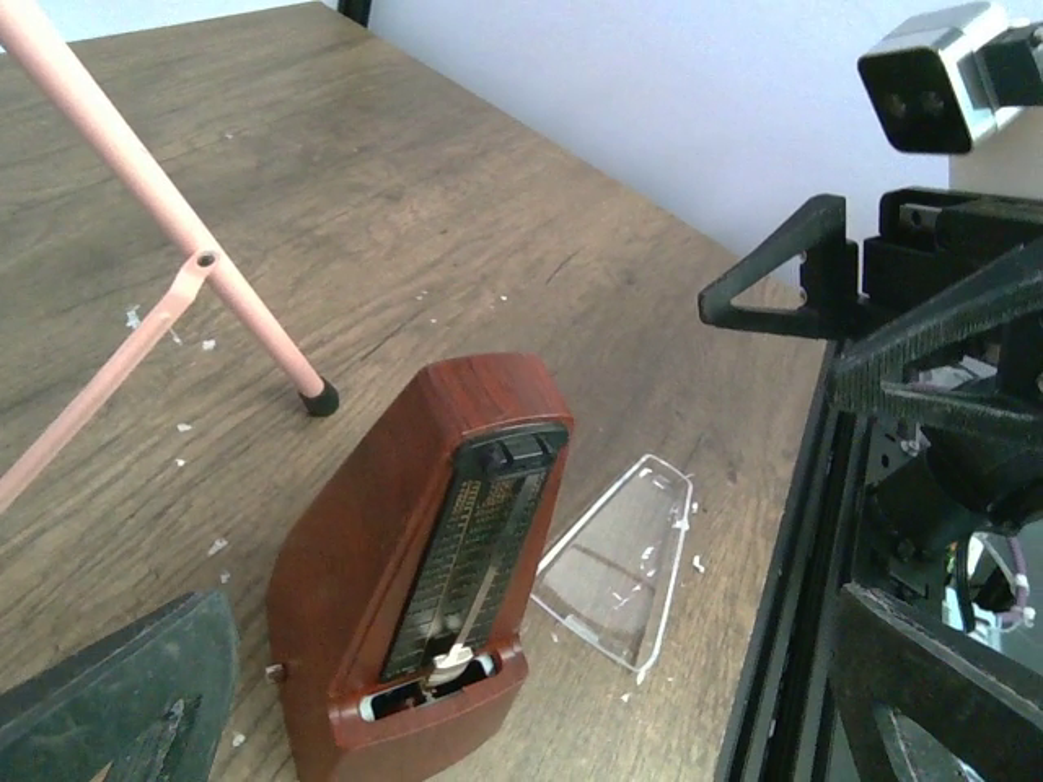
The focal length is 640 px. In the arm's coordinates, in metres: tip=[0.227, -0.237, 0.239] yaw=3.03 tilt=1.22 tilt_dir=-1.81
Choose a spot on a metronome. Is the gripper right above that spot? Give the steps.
Metronome: pixel (403, 577)
Spot straight below the gripper: below the picture
Error right in the picture ≈ -0.011 m
Error up in the picture ≈ 0.051 m
Picture right, in the arm's axes = (cos(yaw), sin(yaw)) = (cos(3.03), sin(3.03)) = (-0.994, 0.111)
Picture up, in the arm's axes = (-sin(yaw), cos(yaw)) = (-0.111, -0.994)
Move = error right × picture right + error up × picture up = -0.011 × (-0.994, 0.111) + 0.051 × (-0.111, -0.994) = (0.005, -0.052) m
Target = tip + move = (0.227, -0.237) + (0.005, -0.052) = (0.232, -0.289) m
Distance to move = √(0.005² + (-0.052)²) = 0.052 m
Lined up (within 0.02 m)? 0.052 ≥ 0.02, so no
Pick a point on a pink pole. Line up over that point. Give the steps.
Pink pole: pixel (30, 39)
Spot straight below the gripper: below the picture
Error right in the picture ≈ -0.132 m
Error up in the picture ≈ 0.136 m
Picture right, in the arm's axes = (cos(yaw), sin(yaw)) = (cos(3.03), sin(3.03)) = (-0.994, 0.111)
Picture up, in the arm's axes = (-sin(yaw), cos(yaw)) = (-0.111, -0.994)
Move = error right × picture right + error up × picture up = -0.132 × (-0.994, 0.111) + 0.136 × (-0.111, -0.994) = (0.116, -0.150) m
Target = tip + move = (0.227, -0.237) + (0.116, -0.150) = (0.343, -0.387) m
Distance to move = √(0.116² + (-0.150)²) = 0.190 m
Lined up to begin with (within 0.02 m)? 0.190 ≥ 0.02, so no
